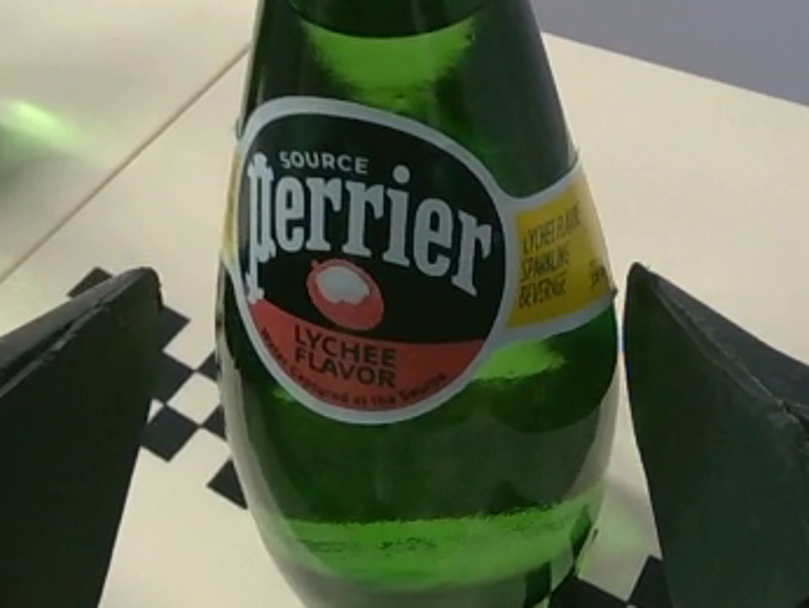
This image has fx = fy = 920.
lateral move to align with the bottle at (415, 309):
0.5 cm to the right
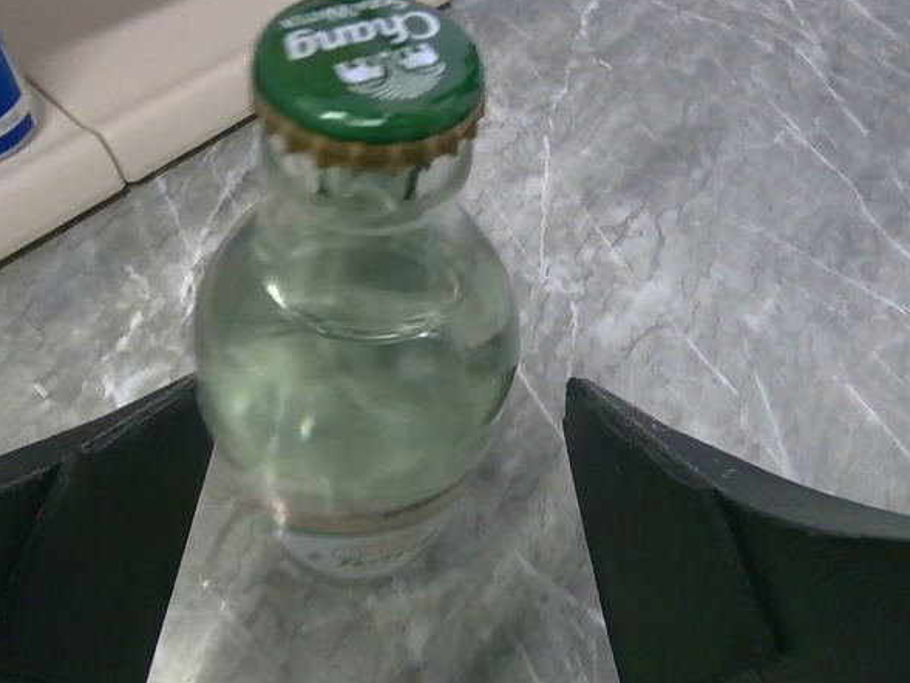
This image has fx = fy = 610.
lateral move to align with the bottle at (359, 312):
0.2 cm to the left
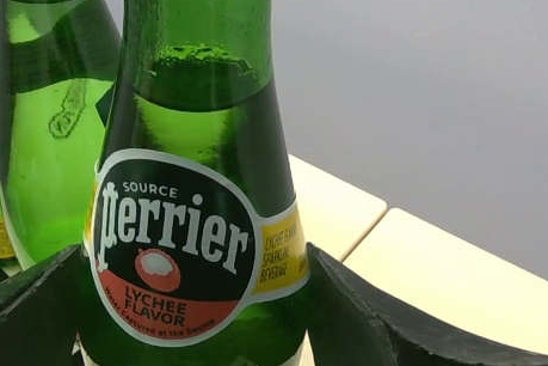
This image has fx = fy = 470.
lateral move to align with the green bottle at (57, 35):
4.0 cm to the left
